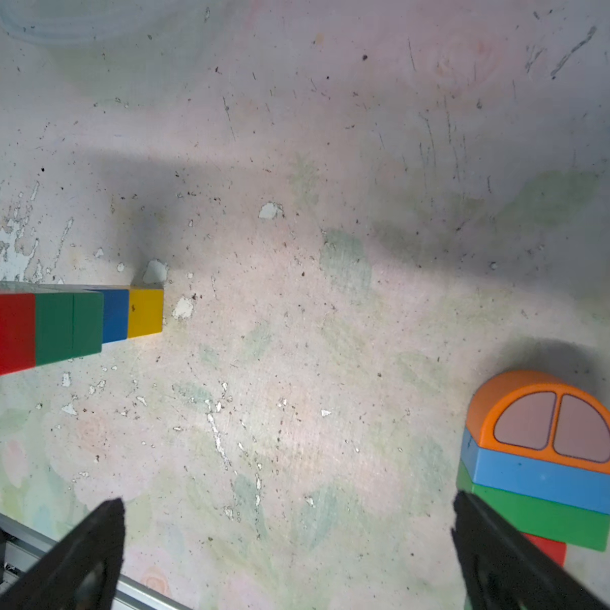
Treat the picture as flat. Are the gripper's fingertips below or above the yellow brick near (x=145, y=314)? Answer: In the picture, the gripper's fingertips are below the yellow brick near (x=145, y=314).
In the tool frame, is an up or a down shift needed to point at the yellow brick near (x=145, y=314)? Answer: Move down.
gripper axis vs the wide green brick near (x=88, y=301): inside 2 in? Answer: no
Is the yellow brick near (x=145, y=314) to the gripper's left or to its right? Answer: Left.
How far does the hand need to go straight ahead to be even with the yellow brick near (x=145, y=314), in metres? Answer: The yellow brick near (x=145, y=314): 0.160 m.
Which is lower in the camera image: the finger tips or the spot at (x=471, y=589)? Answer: The spot at (x=471, y=589) is lower in the camera image.
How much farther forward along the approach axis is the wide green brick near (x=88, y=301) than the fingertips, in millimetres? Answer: Still 101 mm.
